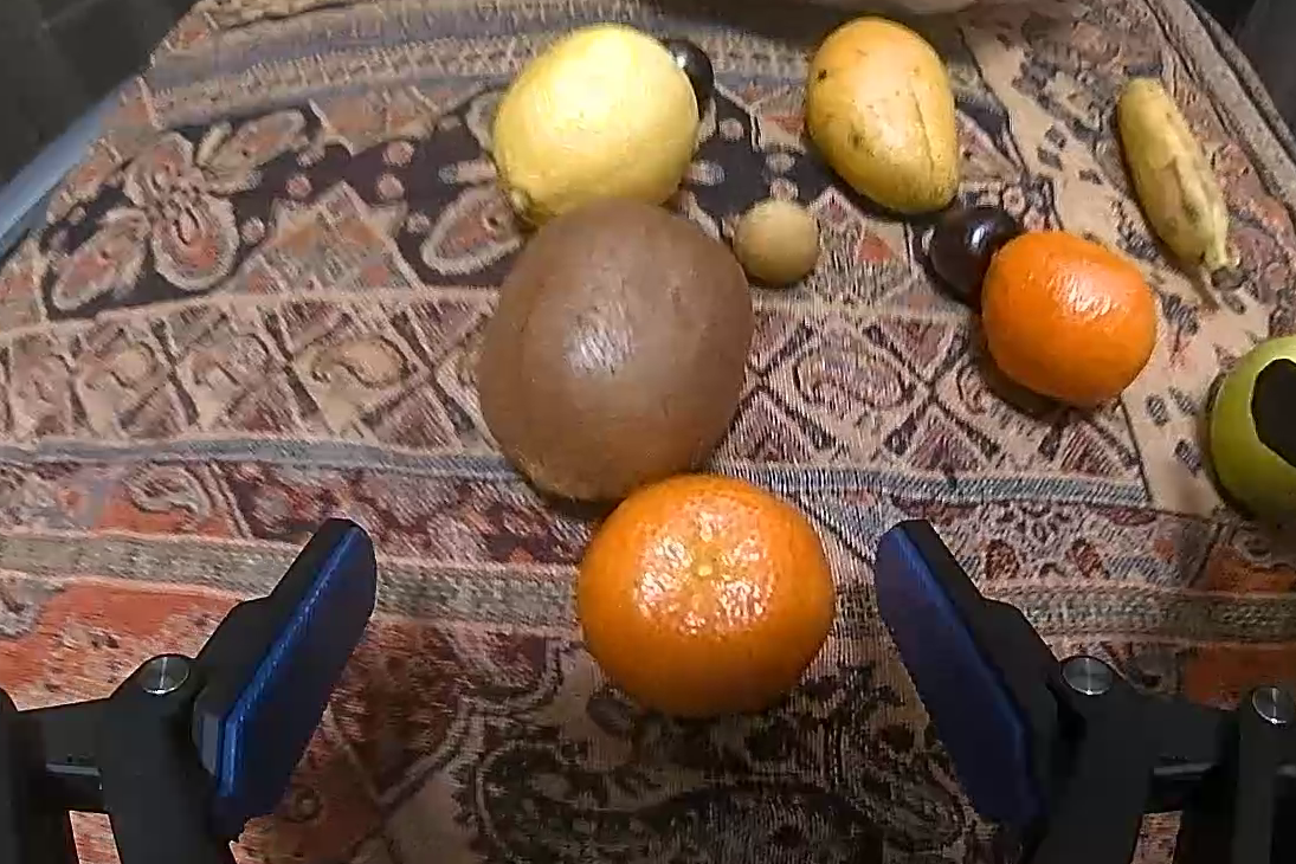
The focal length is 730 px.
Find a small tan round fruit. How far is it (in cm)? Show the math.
Position in the image: (777, 242)
Edge pixels: (775, 199), (775, 288)
Apparent span = 288 - 199 = 89 px
True span ≈ 2.3 cm
Depth = focal length * true span / apparent span = 730 * 2.3 / 89 = 18.9 cm
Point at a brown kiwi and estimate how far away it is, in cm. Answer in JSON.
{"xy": [617, 352], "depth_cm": 13.5}
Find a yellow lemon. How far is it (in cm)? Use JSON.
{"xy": [595, 121], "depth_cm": 17.5}
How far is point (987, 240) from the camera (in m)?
0.176
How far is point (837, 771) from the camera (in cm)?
11.9
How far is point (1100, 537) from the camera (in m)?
0.143
